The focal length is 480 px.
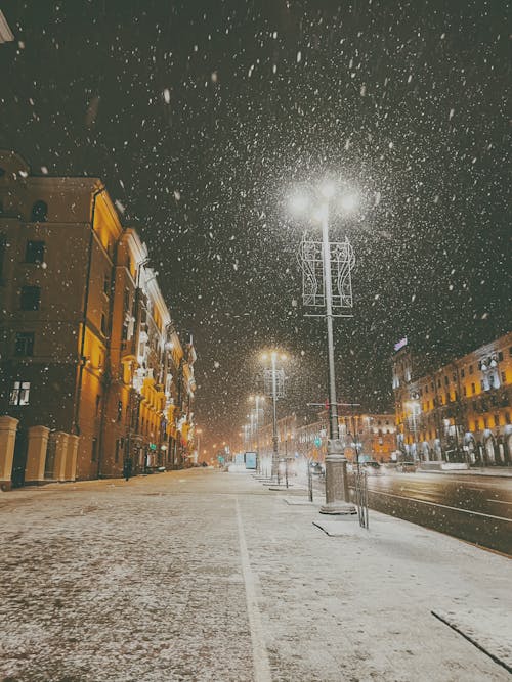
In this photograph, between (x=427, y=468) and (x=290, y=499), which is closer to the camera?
(x=290, y=499)

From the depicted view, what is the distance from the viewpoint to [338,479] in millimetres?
11953

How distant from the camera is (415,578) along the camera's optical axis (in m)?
5.71

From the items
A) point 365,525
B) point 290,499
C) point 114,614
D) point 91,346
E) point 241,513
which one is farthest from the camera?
point 91,346

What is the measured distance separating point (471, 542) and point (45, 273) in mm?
31507

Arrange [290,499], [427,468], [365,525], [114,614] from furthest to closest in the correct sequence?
[427,468], [290,499], [365,525], [114,614]

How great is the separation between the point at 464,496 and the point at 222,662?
18865mm

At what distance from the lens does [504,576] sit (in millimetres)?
5852

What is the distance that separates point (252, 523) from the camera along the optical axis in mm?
10727

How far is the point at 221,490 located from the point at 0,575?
17.9 metres

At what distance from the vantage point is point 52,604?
4.52 meters

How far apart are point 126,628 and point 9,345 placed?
31480mm

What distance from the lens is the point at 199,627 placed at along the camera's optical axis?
3.97m

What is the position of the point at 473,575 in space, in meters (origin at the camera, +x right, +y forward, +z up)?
(2.70, 5.91, -2.91)

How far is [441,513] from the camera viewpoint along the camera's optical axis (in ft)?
45.1

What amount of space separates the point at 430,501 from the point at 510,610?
564 inches

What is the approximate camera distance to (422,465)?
184 ft

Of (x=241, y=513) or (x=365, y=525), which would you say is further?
(x=241, y=513)

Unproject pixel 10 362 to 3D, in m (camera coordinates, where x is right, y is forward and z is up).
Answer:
(-16.07, 31.20, -1.41)

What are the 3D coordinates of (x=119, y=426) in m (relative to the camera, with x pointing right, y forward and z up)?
(-11.65, 40.59, -7.33)

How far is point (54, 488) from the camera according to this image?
23219 millimetres

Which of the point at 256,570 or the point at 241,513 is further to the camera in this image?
the point at 241,513

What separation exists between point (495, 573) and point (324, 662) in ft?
12.4
